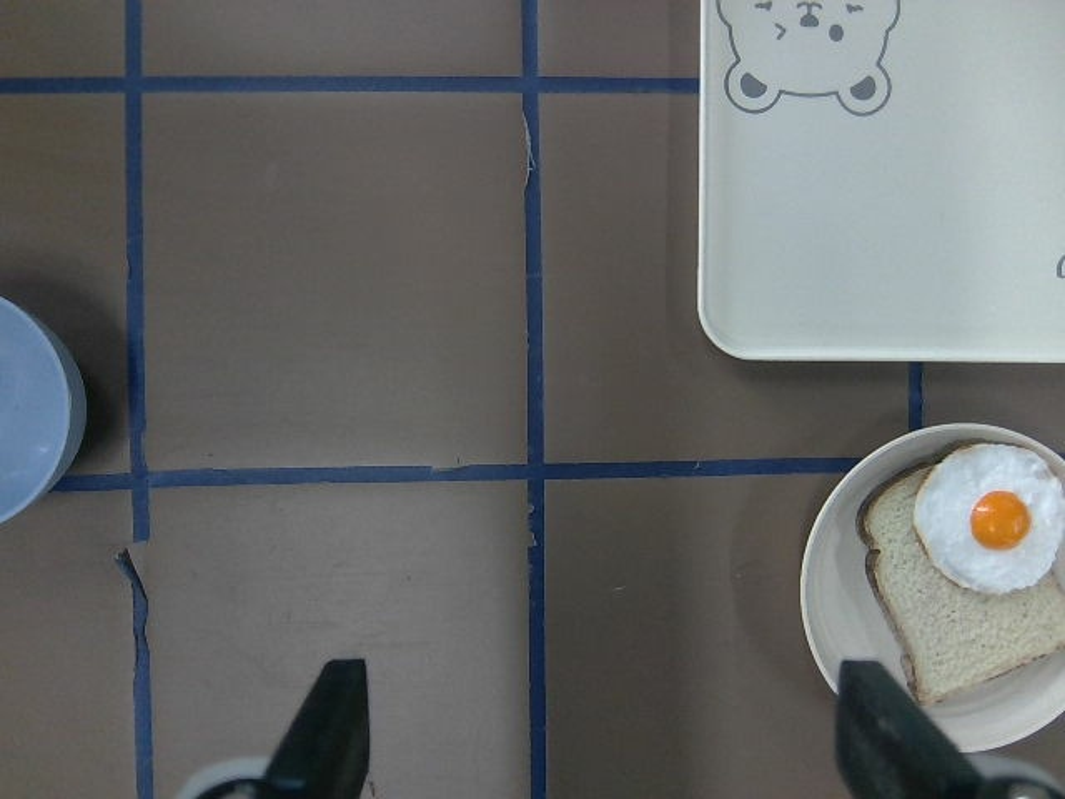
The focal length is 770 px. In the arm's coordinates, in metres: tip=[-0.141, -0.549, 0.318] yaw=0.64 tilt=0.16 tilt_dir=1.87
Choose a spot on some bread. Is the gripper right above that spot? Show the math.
Bread: at (962, 636)
Where the gripper would land: (535, 517)
Gap right in the picture ≈ 0.258 m
Gap up in the picture ≈ -0.079 m
Picture right, in the arm's axes = (cos(yaw), sin(yaw)) = (cos(0.64), sin(0.64)) = (0.802, 0.597)
Picture up, in the arm's axes = (-sin(yaw), cos(yaw)) = (-0.597, 0.802)
Move = gap right × picture right + gap up × picture up = 0.258 × (0.802, 0.597) + (-0.079) × (-0.597, 0.802) = (0.254, 0.091) m
Target = tip + move = (-0.141, -0.549) + (0.254, 0.091) = (0.113, -0.458) m
Distance to move = √(0.254² + 0.091²) = 0.270 m
Lined up (within 0.02 m)? 0.270 ≥ 0.02, so no
